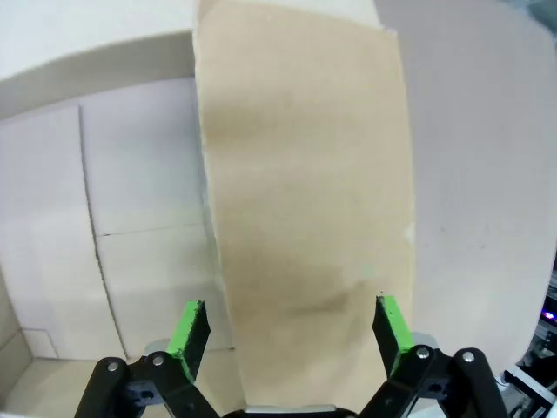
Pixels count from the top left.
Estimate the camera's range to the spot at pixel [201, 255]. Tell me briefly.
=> 25.9 cm from the camera.
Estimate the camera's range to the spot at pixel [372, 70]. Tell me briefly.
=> 14.7 cm from the camera.
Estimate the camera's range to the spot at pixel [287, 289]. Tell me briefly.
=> 13.4 cm from the camera.
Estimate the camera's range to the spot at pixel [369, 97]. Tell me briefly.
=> 14.7 cm from the camera.
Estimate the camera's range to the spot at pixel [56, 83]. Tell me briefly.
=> 16.3 cm from the camera.
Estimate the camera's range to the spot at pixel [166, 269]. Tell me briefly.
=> 25.5 cm from the camera.
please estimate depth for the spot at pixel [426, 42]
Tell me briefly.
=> I'd say 26.8 cm.
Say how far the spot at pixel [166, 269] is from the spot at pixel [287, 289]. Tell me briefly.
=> Approximately 15.8 cm.
